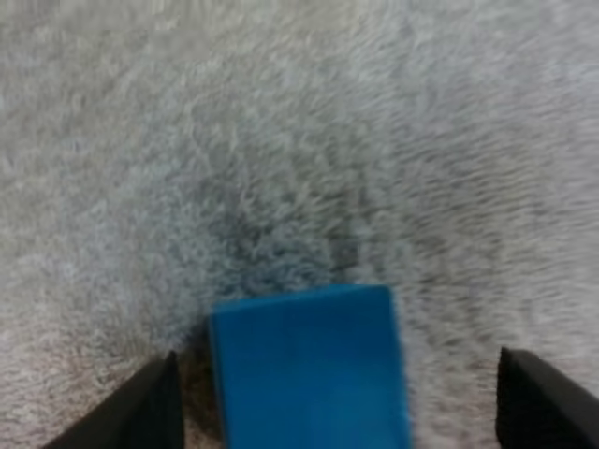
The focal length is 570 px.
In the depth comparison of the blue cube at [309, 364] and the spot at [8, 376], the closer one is the blue cube at [309, 364].
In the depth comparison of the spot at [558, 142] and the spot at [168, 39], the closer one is the spot at [168, 39].
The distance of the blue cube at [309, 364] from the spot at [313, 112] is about 7 cm.
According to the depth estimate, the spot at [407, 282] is 16 cm from the camera.
